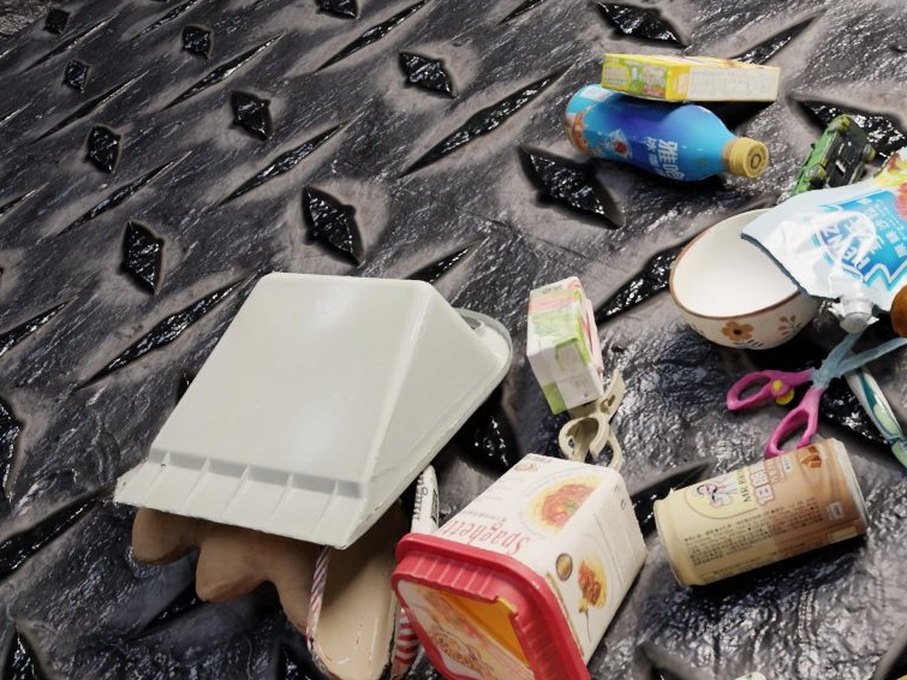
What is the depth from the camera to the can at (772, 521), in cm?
64.6
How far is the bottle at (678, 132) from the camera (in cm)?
96.1
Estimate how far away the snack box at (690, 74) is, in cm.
97.4
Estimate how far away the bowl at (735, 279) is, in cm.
77.9
